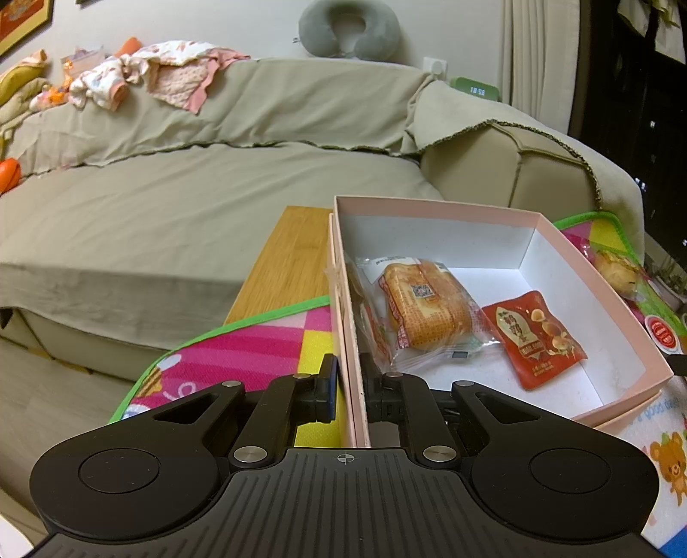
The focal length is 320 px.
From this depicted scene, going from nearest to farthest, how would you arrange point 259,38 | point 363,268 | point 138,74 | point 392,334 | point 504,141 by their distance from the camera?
point 392,334 → point 363,268 → point 504,141 → point 138,74 → point 259,38

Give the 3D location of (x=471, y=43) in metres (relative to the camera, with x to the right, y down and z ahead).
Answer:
(0.452, -0.854, 0.841)

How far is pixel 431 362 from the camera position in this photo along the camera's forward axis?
189 mm

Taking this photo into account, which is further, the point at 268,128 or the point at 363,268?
the point at 268,128

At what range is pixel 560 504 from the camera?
0.122ft

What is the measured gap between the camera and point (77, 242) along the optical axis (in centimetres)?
44.3

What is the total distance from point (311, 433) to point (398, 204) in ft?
0.541

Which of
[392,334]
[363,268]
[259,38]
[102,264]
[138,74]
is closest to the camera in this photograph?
[392,334]

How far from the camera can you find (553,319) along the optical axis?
210 mm

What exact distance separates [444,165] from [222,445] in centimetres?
65.5

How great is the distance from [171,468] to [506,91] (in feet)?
3.492

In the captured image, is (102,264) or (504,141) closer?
(504,141)

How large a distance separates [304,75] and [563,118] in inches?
27.73

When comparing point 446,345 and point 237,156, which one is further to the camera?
point 237,156

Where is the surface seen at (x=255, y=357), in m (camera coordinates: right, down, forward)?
(-0.055, 0.046, 0.189)

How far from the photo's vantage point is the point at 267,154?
2.452 feet

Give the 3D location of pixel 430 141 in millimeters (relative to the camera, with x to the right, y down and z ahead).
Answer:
(179, -295, 606)

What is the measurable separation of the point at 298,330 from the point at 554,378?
0.182 m

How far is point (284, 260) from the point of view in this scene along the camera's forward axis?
0.292 m

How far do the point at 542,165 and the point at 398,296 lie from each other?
294 mm

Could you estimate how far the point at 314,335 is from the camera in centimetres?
20.9

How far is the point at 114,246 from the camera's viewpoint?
44.0 centimetres

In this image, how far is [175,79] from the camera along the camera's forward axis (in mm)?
733
